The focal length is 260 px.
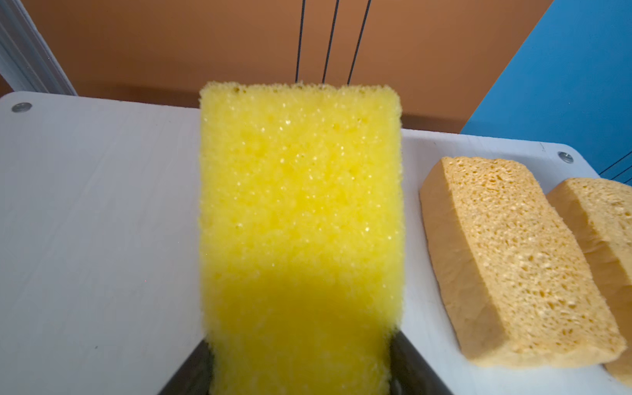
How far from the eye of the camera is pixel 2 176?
0.15m

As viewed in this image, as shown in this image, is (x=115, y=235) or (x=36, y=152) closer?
(x=115, y=235)

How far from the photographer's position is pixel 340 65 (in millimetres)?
345

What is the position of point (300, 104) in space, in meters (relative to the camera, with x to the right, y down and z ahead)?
(-0.005, -0.027, 0.080)

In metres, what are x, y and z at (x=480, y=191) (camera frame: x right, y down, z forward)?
(0.099, -0.004, 0.162)

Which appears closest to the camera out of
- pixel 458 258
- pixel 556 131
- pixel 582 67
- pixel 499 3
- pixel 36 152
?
pixel 458 258

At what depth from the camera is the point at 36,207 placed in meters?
0.15

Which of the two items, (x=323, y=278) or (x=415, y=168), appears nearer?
(x=323, y=278)

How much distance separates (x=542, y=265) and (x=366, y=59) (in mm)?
288

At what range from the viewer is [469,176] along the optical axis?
168mm

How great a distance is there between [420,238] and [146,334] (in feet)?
0.53

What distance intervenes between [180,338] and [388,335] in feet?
0.32

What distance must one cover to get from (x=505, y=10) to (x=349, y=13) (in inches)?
6.93

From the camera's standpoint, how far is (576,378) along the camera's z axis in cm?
14.1

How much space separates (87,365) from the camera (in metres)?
0.11

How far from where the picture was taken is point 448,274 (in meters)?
0.15

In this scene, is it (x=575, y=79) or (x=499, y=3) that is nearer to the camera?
(x=499, y=3)

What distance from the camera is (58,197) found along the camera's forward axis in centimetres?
15.2

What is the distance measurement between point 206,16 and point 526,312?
373 millimetres

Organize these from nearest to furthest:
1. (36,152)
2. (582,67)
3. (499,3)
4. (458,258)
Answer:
(458,258), (36,152), (499,3), (582,67)

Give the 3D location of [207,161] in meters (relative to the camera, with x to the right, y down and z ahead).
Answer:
(-0.034, -0.011, 0.079)

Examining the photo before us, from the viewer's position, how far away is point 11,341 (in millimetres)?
111

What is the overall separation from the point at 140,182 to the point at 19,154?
0.08m
